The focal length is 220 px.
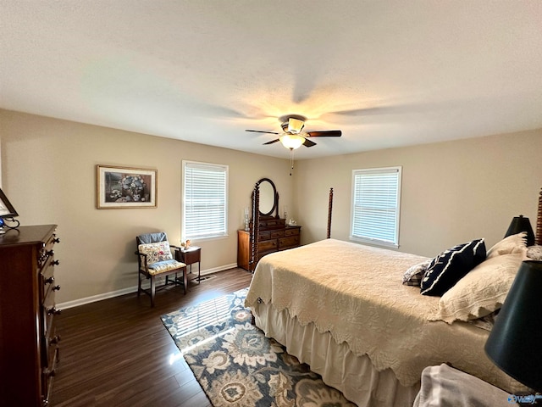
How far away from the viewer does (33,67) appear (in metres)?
1.63

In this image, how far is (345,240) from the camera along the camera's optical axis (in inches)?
188

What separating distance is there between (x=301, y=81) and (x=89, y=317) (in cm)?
362

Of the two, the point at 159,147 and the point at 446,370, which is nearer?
the point at 446,370

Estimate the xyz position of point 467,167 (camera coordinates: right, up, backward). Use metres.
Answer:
(2.96, 0.54, -3.30)

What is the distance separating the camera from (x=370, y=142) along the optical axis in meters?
3.65

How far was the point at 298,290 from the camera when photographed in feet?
7.02

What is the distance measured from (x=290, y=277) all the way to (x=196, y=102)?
2018 mm

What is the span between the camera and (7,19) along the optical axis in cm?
119

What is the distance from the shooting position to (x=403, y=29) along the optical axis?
1203mm

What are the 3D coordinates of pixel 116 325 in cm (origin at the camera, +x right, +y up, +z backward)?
(-184, -144, -261)

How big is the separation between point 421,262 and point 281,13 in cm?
270

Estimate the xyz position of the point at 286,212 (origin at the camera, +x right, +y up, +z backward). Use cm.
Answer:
(41, -23, -570)

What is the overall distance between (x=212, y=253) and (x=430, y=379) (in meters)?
3.81

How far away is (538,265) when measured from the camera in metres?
0.71

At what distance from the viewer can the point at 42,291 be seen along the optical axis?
1422 mm

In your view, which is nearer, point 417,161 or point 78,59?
point 78,59

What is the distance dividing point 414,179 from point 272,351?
3.54 m

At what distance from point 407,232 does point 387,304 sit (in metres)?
2.89

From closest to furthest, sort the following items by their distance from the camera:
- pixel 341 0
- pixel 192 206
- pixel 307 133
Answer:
pixel 341 0, pixel 307 133, pixel 192 206

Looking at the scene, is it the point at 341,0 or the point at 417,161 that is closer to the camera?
the point at 341,0

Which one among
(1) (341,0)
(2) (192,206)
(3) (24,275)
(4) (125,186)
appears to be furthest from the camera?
(2) (192,206)

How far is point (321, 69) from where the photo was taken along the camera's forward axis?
1619 mm
